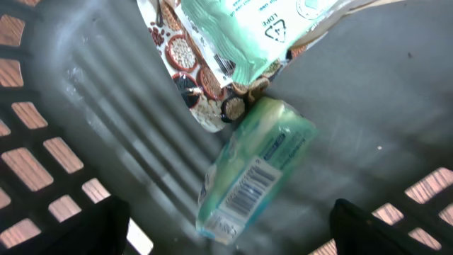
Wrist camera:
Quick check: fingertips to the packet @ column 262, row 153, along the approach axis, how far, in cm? Around 1.9 centimeters
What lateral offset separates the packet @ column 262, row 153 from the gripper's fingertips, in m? Right 0.017 meters
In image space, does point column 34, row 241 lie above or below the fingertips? Below
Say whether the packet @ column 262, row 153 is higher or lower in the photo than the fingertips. Higher
